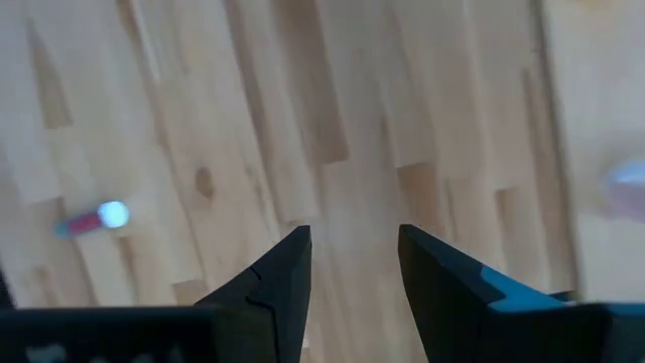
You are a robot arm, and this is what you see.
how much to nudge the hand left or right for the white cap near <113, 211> 232 mm to the left, more or less.
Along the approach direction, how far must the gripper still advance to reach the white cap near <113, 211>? Around 204 mm forward.
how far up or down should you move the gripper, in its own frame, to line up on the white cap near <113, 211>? Shift 88 mm down.
